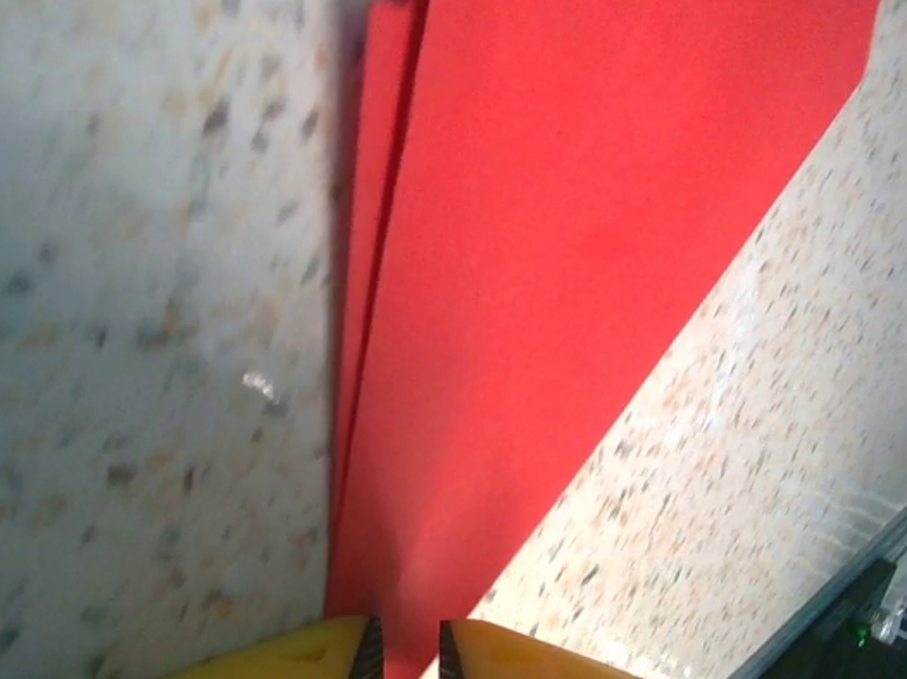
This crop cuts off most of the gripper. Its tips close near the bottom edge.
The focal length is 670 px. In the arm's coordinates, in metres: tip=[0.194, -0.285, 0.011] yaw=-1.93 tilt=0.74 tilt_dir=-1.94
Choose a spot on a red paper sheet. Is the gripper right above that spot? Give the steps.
Red paper sheet: at (600, 138)
Going straight down, the gripper lands at: (389, 636)
Error right in the picture ≈ 0.035 m
Error up in the picture ≈ 0.064 m
Picture right, in the arm's axes = (cos(yaw), sin(yaw)) = (cos(-1.93), sin(-1.93)) = (-0.352, -0.936)
Picture up, in the arm's axes = (-sin(yaw), cos(yaw)) = (0.936, -0.352)
Move = error right * picture right + error up * picture up = 0.035 * (-0.352, -0.936) + 0.064 * (0.936, -0.352) = (0.048, -0.055) m
New position = tip + move = (0.194, -0.285) + (0.048, -0.055) = (0.242, -0.340) m
Length of the move = sqrt(0.048^2 + (-0.055)^2) = 0.073 m
Lined up (within 0.02 m)? 0.073 >= 0.02, so no
